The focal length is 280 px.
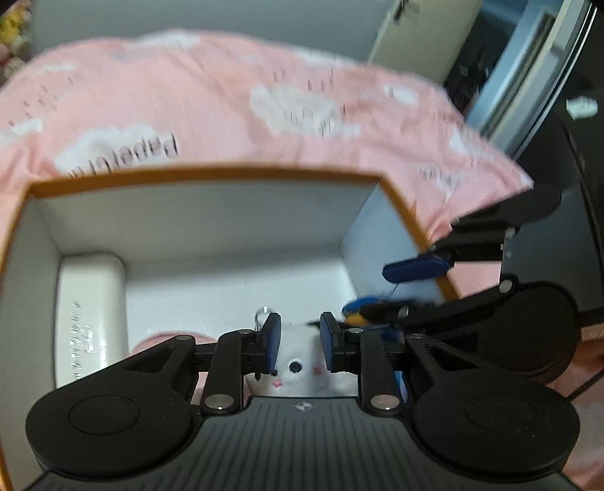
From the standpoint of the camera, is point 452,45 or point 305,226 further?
point 452,45

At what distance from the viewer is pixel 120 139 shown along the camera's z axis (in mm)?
261

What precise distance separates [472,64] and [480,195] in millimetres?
4358

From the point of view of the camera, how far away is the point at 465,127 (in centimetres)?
89.3

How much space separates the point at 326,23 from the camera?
141.1 cm

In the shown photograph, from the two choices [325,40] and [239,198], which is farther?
[325,40]

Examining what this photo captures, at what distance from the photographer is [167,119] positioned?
0.287m

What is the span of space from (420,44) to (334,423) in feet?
7.844

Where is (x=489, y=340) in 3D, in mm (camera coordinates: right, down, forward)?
(80, 38, 97)

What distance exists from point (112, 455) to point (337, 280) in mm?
275

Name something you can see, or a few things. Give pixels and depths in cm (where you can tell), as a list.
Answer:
- white plush toy [302,363]
- dark doorway [475,62]: 287.6 cm
- cloud-patterned pink bedspread [226,106]: 32.6 cm
- white glasses case [88,314]

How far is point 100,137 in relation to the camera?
9.96 inches

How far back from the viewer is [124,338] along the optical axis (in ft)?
0.613

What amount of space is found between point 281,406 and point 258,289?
212 millimetres

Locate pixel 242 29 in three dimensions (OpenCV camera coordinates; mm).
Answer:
(-376, -1378, 1316)

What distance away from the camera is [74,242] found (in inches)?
7.05

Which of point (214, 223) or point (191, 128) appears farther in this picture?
point (191, 128)

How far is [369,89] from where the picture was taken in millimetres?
771
